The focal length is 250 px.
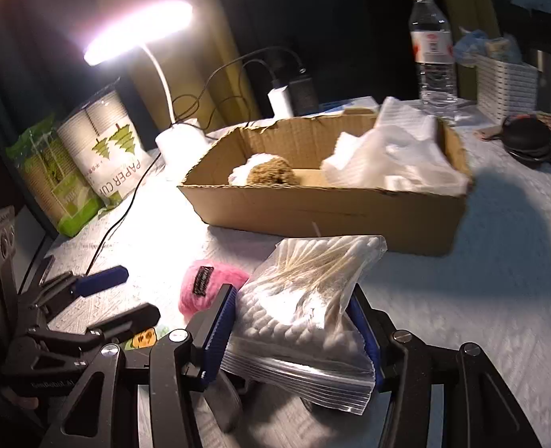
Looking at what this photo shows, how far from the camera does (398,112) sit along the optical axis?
0.206m

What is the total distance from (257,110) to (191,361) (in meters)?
0.668

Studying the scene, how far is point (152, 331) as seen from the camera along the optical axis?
6.50 inches

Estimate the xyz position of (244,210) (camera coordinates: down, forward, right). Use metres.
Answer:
(-0.012, 0.219, -0.027)

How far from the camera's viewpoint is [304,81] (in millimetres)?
349

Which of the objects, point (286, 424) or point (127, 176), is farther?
point (127, 176)

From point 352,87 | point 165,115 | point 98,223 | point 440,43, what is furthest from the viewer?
point 352,87

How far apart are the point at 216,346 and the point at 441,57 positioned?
1.290 feet

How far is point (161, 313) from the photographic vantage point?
0.694 feet

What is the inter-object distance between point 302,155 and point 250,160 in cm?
6.4

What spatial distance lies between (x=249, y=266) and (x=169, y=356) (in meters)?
0.159

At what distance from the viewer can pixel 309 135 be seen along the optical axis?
27.4 cm

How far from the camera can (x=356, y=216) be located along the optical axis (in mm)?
166

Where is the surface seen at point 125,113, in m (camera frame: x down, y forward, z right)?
(-0.217, 0.386, -0.299)

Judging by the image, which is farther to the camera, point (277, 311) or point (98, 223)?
point (98, 223)

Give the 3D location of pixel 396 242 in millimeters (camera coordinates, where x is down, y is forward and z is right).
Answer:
(14, 172, 92)

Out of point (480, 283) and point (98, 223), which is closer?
point (480, 283)

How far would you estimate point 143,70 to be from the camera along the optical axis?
0.453 metres

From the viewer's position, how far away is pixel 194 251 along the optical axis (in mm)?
262

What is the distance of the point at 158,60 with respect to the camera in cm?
43.6

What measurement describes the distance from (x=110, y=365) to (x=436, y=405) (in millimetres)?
165

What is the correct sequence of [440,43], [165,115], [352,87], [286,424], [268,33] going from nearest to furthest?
[286,424] < [440,43] < [165,115] < [268,33] < [352,87]

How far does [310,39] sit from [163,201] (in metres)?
0.650
